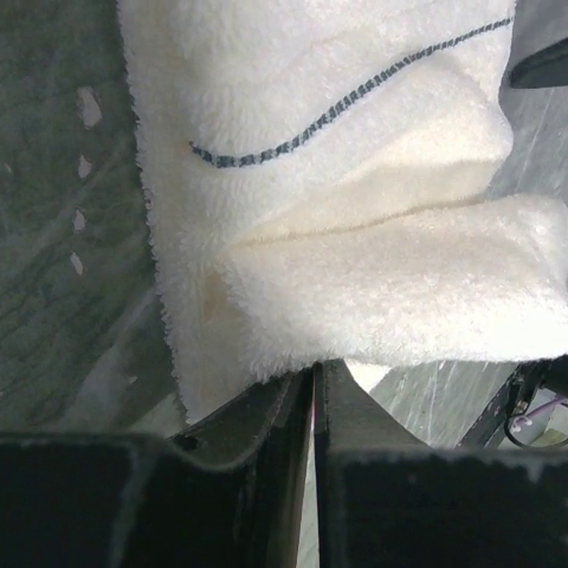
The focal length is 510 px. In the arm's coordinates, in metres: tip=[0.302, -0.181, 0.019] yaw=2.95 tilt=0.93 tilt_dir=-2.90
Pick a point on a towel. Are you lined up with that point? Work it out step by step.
Towel: at (324, 130)
Where the gripper would land if lowered vertically: (266, 323)
Error right in the image ≈ 0.005 m
Error up in the image ≈ 0.062 m
Image right, in the arm's axes = (cos(yaw), sin(yaw)) = (cos(2.95), sin(2.95)) = (-0.982, 0.190)
Image up, in the arm's axes = (-sin(yaw), cos(yaw)) = (-0.190, -0.982)
Move = error right × image right + error up × image up = 0.005 × (-0.982, 0.190) + 0.062 × (-0.190, -0.982) = (-0.017, -0.060) m
Goal = tip + move = (0.302, -0.181) + (-0.017, -0.060) = (0.285, -0.241) m
Distance to move = √((-0.017)² + (-0.060)²) = 0.062 m
Lined up (within 0.02 m)? 0.062 ≥ 0.02, so no
